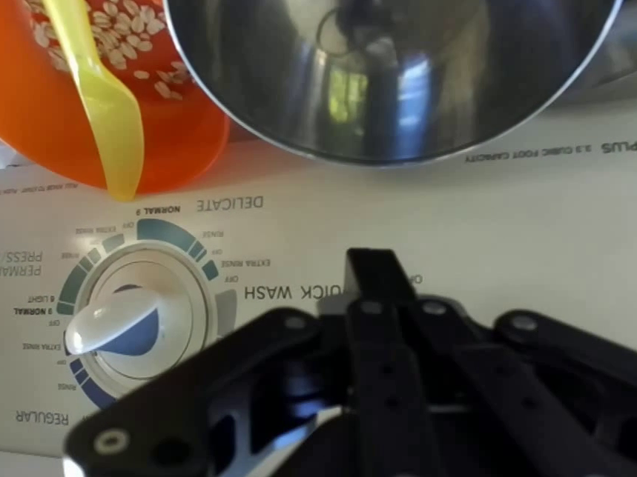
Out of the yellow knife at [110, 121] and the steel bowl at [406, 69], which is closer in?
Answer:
The steel bowl
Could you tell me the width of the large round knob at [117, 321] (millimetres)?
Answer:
~17 mm
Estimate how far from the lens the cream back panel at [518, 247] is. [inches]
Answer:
~7.9 in
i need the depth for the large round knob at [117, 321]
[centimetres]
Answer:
~21.7 cm
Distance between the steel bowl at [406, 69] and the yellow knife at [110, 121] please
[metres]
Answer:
~0.115 m
